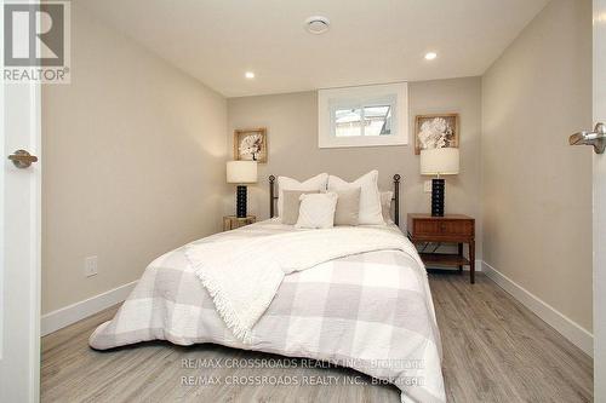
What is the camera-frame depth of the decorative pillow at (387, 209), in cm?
316.4
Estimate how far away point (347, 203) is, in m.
2.646
